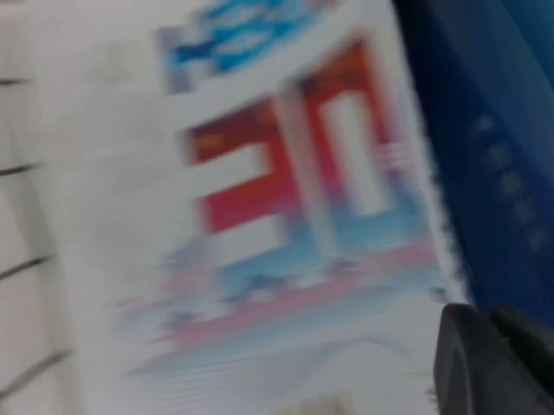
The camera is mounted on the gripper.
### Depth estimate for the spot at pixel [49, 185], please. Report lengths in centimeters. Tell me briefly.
Looking through the camera, the spot at pixel [49, 185] is about 25.3 cm away.

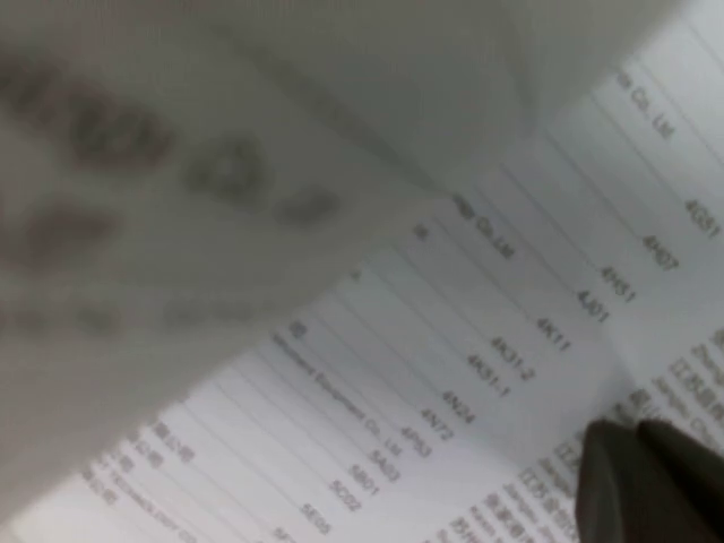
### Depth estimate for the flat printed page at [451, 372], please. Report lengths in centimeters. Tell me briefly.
Looking through the camera, the flat printed page at [451, 372] is about 12.7 cm away.

